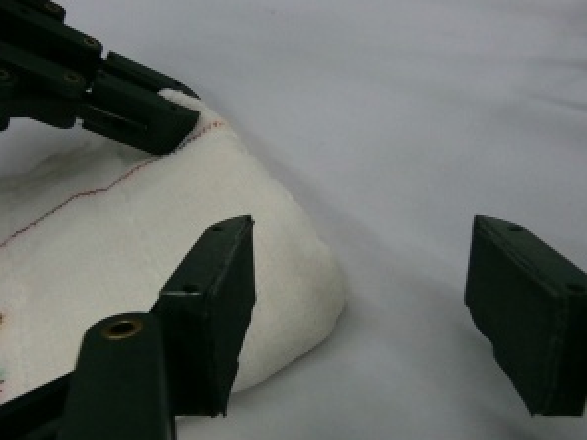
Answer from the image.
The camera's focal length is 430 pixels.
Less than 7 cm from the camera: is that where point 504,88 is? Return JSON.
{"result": false}
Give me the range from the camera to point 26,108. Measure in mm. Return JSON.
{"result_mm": 147}
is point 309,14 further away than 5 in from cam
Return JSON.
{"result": true}
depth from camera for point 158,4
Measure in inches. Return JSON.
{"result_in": 11.6}
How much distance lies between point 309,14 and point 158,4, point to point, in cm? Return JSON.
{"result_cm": 12.3}
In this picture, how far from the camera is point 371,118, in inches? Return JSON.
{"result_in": 6.9}
